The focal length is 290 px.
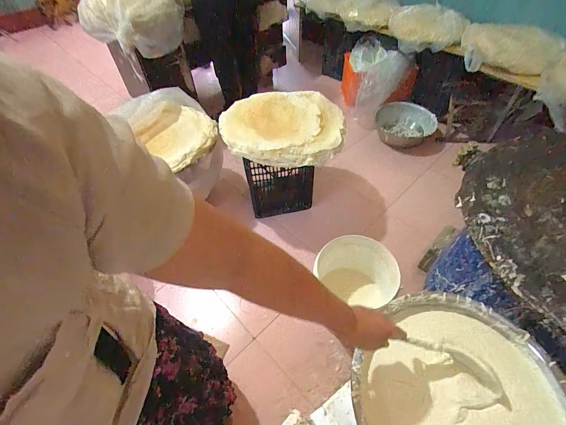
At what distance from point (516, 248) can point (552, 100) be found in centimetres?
164.3

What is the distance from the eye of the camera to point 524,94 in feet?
5.765

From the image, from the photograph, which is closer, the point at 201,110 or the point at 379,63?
the point at 201,110

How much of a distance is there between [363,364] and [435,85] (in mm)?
2175

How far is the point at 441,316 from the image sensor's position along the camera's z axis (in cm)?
64.3

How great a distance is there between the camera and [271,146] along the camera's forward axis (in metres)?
1.240

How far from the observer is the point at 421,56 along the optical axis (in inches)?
78.36

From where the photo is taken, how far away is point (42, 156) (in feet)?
0.517

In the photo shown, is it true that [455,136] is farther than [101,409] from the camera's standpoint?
Yes

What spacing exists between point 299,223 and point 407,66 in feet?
4.523

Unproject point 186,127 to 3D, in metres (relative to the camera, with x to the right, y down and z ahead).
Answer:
(-0.464, -0.406, 1.394)

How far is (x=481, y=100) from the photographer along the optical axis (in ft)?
6.114

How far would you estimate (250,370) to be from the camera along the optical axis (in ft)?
3.930

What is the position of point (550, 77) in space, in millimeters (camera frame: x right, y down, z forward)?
(1486, -748, 1608)

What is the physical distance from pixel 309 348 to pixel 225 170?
1.194 meters

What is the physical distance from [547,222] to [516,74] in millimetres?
1549

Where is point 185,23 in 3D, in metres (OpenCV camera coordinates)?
(-0.507, -0.980, 1.500)

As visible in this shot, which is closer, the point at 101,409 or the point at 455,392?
the point at 101,409

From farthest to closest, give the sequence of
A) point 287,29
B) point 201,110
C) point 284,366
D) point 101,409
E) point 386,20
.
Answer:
point 287,29
point 386,20
point 201,110
point 284,366
point 101,409

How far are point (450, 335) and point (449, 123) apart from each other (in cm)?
187.8

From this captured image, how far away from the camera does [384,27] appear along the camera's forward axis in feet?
7.146

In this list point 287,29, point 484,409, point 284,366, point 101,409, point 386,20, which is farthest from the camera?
point 287,29

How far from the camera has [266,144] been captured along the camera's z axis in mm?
1253
